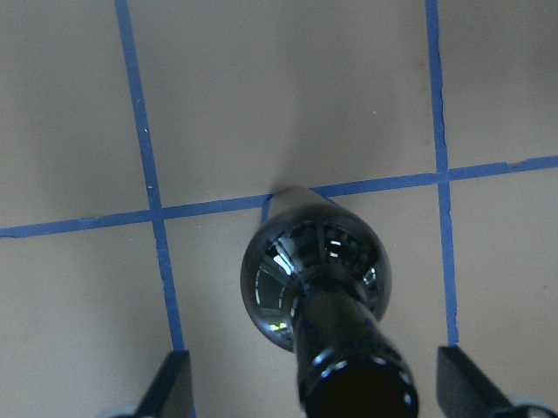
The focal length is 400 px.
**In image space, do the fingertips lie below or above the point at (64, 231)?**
Below.

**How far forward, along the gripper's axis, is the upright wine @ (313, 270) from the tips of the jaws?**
12 mm.

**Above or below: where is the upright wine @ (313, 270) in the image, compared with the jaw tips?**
Above.

